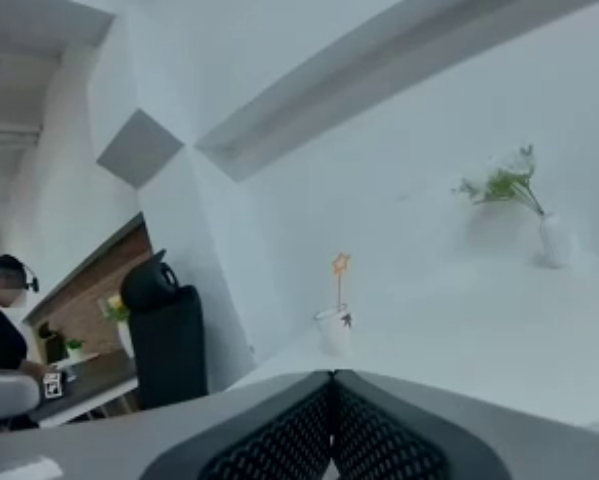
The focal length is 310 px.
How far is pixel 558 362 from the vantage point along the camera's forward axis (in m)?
0.292

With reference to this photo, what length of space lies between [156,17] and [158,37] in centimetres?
13.3

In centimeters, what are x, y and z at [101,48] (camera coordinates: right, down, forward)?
(-86.5, -80.0, 108.5)

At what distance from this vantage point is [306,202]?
100.4 cm

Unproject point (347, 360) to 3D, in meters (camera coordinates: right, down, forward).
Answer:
(0.093, 0.241, 0.595)

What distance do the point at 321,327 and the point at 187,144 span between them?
787 mm

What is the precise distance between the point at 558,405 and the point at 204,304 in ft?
3.412

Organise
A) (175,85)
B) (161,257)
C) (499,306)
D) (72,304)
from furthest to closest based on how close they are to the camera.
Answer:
(72,304) → (175,85) → (161,257) → (499,306)

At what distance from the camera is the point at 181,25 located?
3.374ft

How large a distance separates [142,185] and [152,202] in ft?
0.357

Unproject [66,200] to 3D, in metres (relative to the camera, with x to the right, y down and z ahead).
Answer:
(-1.710, -0.271, 2.007)

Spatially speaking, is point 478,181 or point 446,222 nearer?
point 478,181

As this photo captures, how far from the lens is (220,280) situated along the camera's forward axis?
1.011m

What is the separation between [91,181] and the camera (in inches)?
67.19

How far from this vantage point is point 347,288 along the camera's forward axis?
96.9cm

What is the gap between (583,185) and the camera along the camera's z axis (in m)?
0.560

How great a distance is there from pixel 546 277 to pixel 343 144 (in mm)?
651

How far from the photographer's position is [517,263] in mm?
676

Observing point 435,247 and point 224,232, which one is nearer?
point 435,247

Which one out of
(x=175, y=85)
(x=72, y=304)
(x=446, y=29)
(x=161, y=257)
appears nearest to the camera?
(x=446, y=29)

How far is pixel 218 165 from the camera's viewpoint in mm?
1121

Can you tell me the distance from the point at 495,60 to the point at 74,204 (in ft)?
7.943
